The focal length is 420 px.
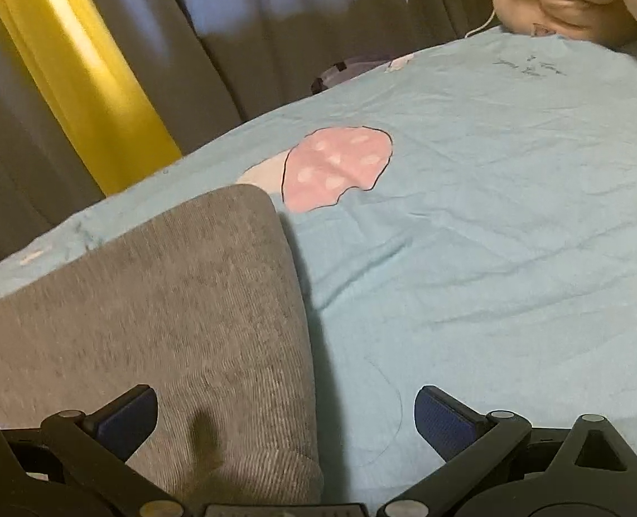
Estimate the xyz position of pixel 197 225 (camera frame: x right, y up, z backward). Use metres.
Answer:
(-0.070, 0.020, -0.235)

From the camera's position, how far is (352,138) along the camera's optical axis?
13.59 inches

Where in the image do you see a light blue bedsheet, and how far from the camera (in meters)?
(502, 248), 0.207 meters

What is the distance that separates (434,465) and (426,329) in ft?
0.214

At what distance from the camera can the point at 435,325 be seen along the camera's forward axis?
0.184 metres

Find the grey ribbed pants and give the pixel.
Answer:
(145, 316)

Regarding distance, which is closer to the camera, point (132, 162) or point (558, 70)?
point (558, 70)

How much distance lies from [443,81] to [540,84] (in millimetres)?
103

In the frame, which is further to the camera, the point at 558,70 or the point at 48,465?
the point at 558,70

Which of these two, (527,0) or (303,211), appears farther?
(527,0)

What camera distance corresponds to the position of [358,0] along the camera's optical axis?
1.035 m

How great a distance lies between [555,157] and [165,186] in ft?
1.186

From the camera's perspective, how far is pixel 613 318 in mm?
150

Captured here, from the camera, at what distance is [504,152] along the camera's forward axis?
268mm

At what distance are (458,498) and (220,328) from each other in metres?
0.146

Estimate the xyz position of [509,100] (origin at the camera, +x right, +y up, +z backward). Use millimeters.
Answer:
(168, 141, -319)

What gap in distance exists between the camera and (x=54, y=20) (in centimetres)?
77.4

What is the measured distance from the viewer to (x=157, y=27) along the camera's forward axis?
861 mm

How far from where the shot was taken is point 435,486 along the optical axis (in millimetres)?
62
